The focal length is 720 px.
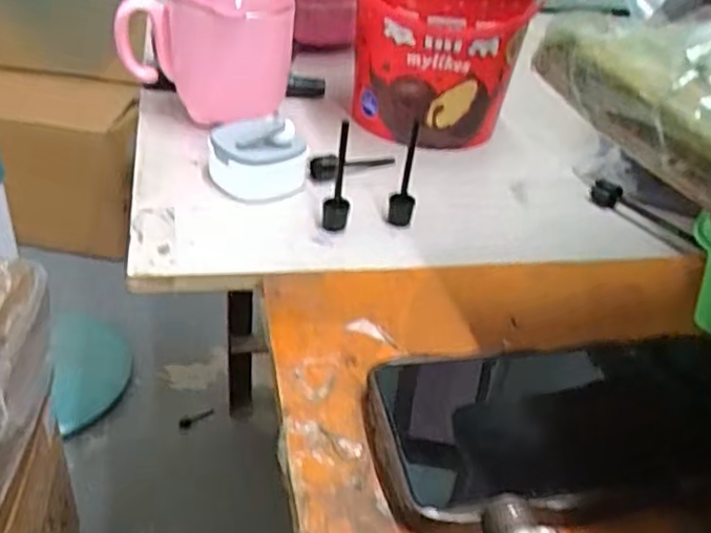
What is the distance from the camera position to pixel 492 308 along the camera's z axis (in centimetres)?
35.0

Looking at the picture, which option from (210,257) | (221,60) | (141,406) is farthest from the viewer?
(141,406)

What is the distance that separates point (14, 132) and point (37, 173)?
10.5 centimetres

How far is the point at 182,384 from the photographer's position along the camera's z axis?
127.2cm

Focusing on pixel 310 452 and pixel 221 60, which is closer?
pixel 310 452

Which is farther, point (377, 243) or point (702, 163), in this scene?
point (377, 243)

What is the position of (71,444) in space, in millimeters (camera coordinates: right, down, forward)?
(-448, 281, 1136)

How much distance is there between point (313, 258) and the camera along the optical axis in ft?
1.25

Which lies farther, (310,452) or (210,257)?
(210,257)

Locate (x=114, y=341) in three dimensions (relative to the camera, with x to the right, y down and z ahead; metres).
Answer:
(-0.446, 0.139, 1.333)

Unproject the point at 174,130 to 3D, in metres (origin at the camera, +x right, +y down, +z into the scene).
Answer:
(-0.124, -0.093, 0.493)

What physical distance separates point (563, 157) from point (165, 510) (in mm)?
843

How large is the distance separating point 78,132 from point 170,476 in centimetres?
70.9

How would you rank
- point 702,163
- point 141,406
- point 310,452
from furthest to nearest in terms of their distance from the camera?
point 141,406, point 310,452, point 702,163

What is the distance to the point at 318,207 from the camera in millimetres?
410

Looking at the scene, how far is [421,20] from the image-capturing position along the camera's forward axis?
442mm

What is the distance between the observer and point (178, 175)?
1.427 ft

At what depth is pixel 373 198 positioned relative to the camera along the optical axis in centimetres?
43.6

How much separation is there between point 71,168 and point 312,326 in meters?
1.30

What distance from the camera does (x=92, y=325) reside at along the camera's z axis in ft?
4.42

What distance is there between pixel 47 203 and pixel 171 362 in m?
0.52

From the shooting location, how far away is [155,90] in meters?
0.53

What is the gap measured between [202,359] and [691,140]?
46.03 inches
